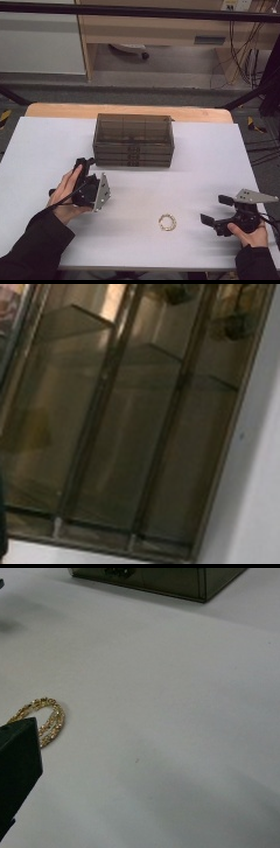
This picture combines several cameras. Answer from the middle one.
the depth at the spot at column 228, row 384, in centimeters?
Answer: ~20.1 centimeters
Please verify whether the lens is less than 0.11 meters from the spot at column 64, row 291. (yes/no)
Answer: No
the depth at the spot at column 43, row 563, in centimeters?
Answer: ~31.2 centimeters
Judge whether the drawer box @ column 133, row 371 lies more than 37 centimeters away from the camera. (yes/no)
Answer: No
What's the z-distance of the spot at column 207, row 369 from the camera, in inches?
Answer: ~7.6 inches
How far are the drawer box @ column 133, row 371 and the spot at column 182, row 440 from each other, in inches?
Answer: ~1.4 inches
